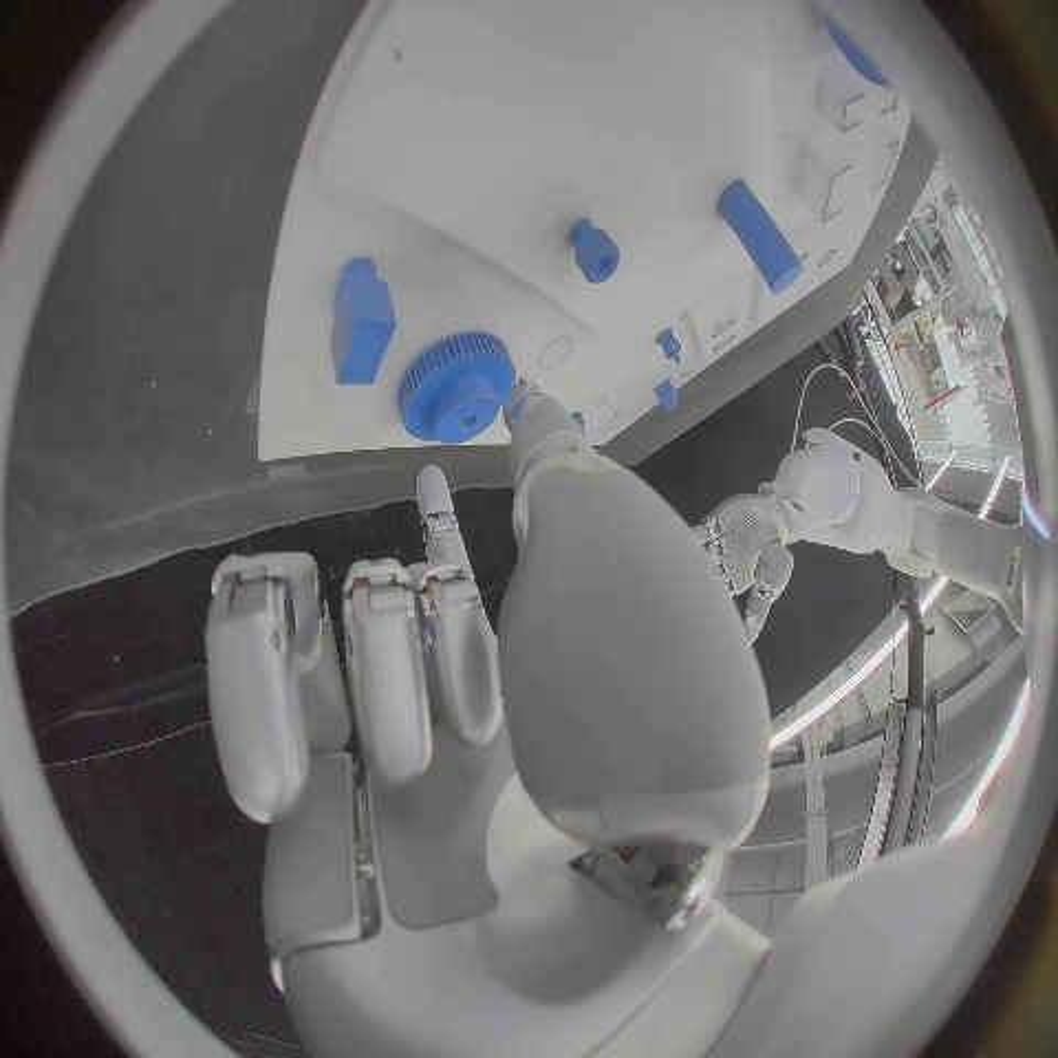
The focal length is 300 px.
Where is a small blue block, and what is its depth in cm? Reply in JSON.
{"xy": [362, 320], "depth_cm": 6.6}
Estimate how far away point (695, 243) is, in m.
0.10
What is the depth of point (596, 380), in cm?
22.5
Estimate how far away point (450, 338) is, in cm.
12.1
